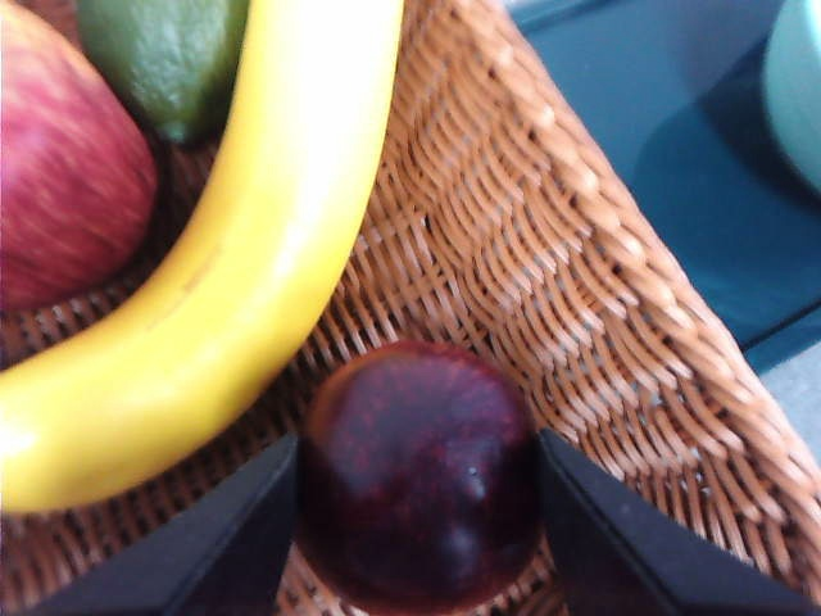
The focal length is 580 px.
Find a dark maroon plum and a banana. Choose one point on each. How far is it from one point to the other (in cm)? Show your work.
Dark maroon plum: pixel (417, 476), depth ≈ 10.8 cm
Banana: pixel (245, 245), depth ≈ 14.6 cm
Offset across the image ≈ 6.4 cm
Depth offset = 14.6 - 10.8 = 3.8 cm
Total distance = √(offset across the image² + depth offset²) = √(6.4² + 3.8²) = 7.4 cm
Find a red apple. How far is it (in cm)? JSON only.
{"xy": [64, 193], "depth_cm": 13.1}
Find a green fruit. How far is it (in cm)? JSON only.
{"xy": [160, 53], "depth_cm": 15.6}
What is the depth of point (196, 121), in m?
0.166
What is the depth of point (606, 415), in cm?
15.8
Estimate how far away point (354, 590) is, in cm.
11.1
